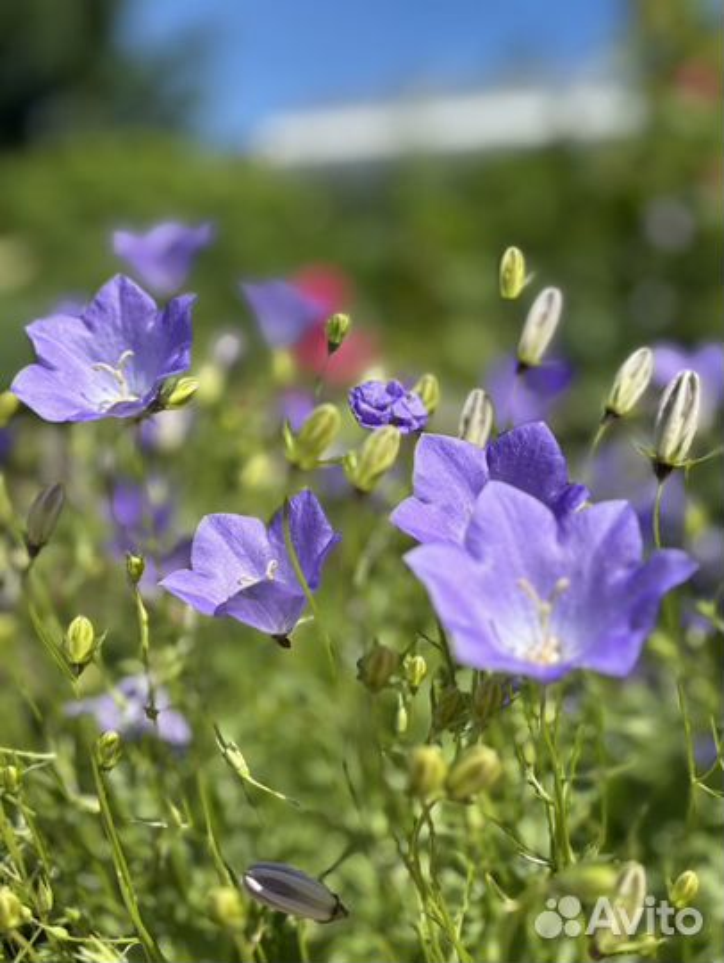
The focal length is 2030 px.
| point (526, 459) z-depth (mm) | 289 |
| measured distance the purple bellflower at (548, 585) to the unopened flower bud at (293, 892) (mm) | 54 |
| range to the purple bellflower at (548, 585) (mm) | 278 |
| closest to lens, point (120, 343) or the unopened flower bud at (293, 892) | unopened flower bud at (293, 892) |
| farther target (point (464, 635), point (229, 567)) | point (229, 567) |
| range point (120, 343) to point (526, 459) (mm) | 78 |
